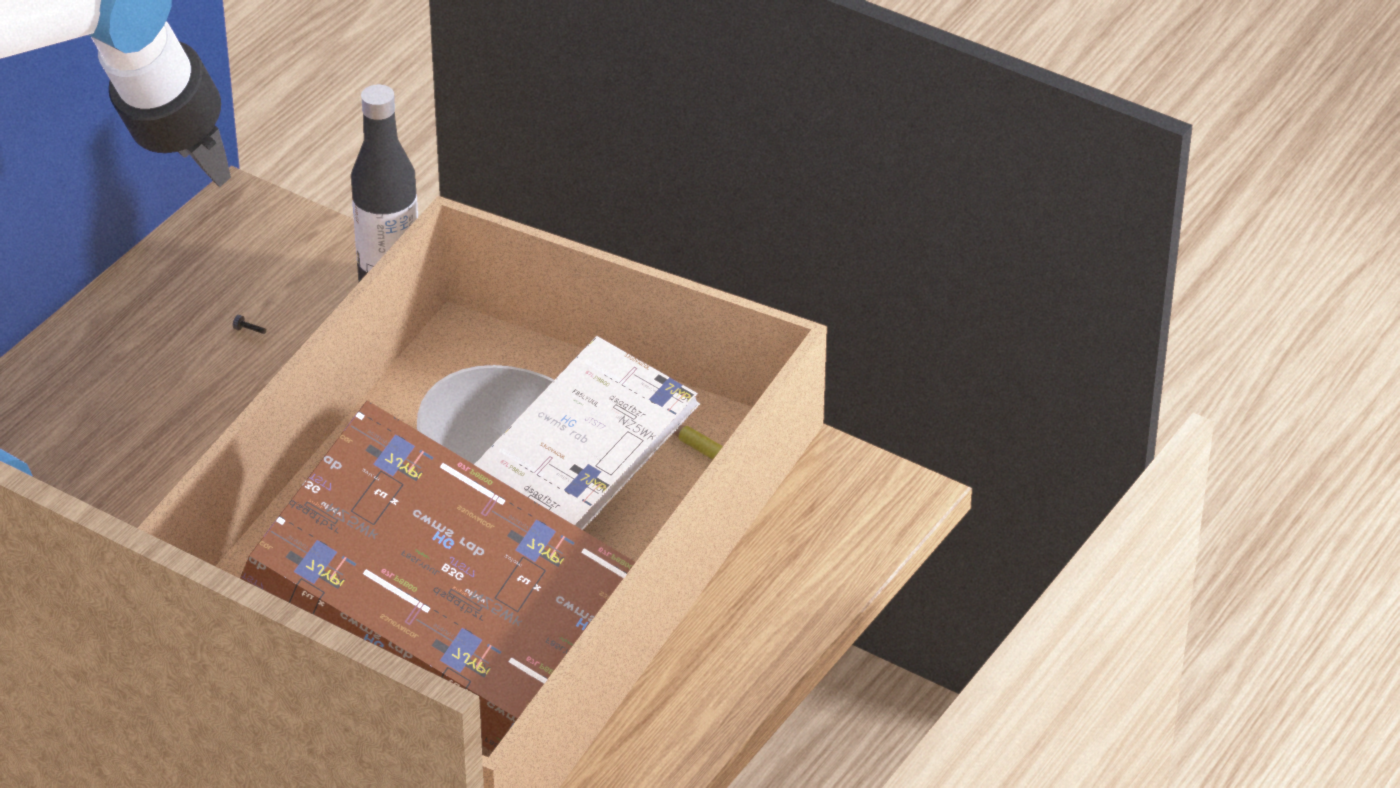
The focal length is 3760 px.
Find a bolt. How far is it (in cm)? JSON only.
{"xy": [242, 323], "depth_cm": 352.0}
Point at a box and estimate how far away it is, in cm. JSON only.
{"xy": [437, 564], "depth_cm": 313.9}
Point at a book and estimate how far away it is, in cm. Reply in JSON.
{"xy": [589, 432], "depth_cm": 329.8}
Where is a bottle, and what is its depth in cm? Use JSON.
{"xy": [380, 181], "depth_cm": 345.3}
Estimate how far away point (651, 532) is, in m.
3.322
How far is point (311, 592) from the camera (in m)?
3.080
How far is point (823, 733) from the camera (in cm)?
407.8
